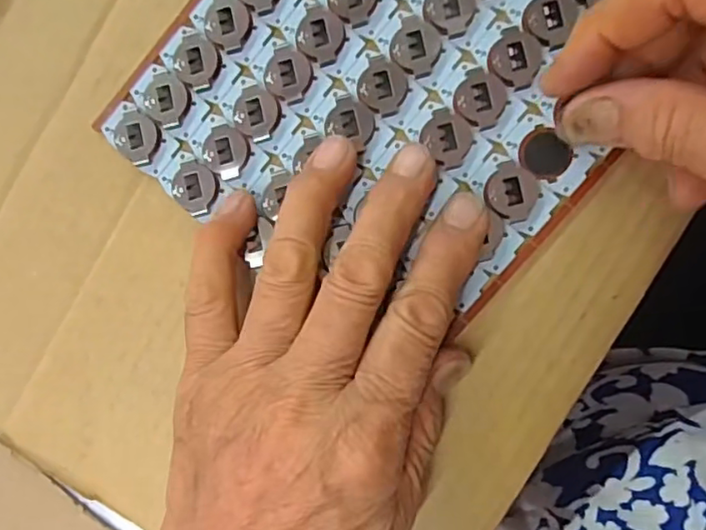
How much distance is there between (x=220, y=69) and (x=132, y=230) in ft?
0.228

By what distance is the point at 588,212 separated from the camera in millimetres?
225

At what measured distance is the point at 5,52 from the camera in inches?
9.07

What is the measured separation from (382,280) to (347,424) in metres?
0.048

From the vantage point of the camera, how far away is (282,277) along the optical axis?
19.0 centimetres

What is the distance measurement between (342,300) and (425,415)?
0.162 feet

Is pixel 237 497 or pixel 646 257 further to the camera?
pixel 646 257

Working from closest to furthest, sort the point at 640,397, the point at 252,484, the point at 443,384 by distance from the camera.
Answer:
the point at 252,484 → the point at 443,384 → the point at 640,397

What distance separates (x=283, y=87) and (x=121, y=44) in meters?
0.068

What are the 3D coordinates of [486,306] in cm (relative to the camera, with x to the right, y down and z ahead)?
(4.7, 1.6, 22.3)

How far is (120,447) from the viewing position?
217 mm

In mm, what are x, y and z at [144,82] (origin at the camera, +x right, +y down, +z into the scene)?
(-80, -70, 226)

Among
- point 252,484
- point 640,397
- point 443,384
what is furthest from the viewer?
point 640,397

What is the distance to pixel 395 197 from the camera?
0.202m

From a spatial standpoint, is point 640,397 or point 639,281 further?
point 640,397

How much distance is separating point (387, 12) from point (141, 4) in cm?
9.5

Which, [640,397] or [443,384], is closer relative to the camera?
[443,384]

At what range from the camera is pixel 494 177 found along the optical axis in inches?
8.75

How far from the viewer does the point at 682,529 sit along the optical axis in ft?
0.744

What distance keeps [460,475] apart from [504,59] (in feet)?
0.491

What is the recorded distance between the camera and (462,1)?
0.742ft

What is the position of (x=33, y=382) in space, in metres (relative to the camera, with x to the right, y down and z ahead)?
(-0.127, 0.047, 0.220)

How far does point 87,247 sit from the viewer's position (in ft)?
0.735
